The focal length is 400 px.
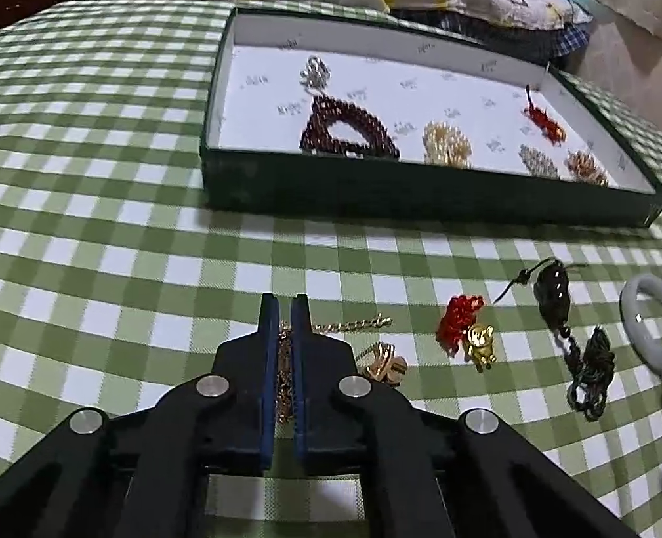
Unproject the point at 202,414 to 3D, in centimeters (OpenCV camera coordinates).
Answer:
(-2.4, 2.9, 7.1)

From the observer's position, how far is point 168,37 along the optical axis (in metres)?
0.294

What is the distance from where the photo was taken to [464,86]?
1.071 feet

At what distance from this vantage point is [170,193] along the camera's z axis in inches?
7.13

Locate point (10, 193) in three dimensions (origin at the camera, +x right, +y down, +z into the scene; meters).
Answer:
(-0.163, -0.033, 0.157)

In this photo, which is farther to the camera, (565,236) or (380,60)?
(380,60)

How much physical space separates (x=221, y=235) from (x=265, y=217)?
0.023 m

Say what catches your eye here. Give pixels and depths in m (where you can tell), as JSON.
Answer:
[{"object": "gold chain", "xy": [353, 327]}, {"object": "green tray", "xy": [430, 193], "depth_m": 0.187}, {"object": "black beaded cord pendant", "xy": [573, 342]}, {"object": "dark red bead bracelet", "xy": [346, 129]}]

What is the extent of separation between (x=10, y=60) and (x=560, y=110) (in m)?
0.533

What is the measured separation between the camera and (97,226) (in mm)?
160

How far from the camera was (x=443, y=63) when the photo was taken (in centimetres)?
33.7

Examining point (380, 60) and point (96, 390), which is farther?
point (380, 60)

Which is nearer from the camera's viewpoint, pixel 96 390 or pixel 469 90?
pixel 96 390

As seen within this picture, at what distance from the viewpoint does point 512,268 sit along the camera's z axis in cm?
19.5

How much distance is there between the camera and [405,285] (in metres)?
0.175

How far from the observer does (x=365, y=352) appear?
0.496ft

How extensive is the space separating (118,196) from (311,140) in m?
0.109

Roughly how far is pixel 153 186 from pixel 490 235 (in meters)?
0.177
